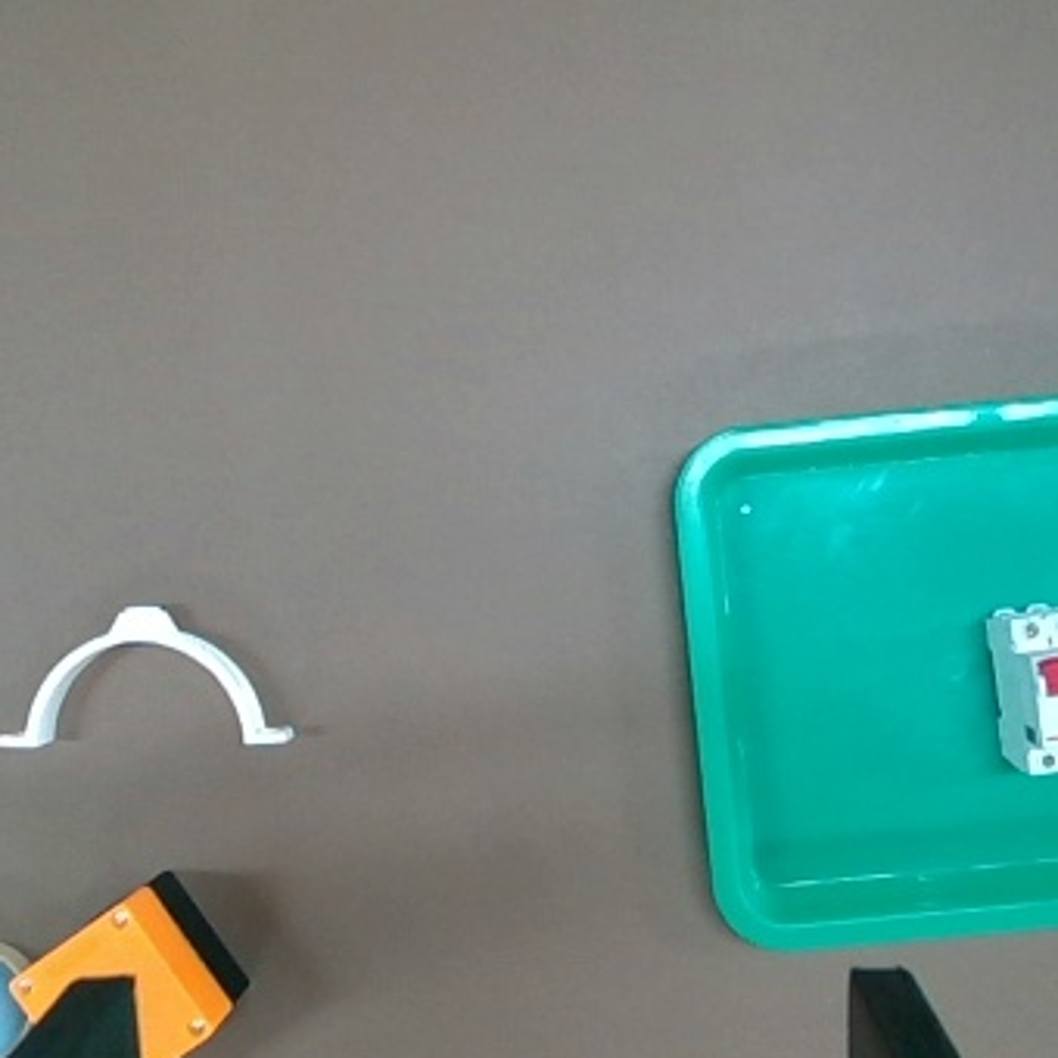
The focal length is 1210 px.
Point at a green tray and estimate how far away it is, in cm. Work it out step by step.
Location: (854, 549)
Edge pixels: (1003, 404), (1053, 924)
Size in pixels = √((1053 − 1003)² + (924 − 404)²) = 522 px
True size ≈ 26.2 cm
Distance from the camera = focal length × true size / size in pixels = 1210 × 26.2 / 522 = 60.7 cm
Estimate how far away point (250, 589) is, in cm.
63.7
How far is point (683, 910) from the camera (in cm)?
63.2
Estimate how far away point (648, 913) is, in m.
0.63
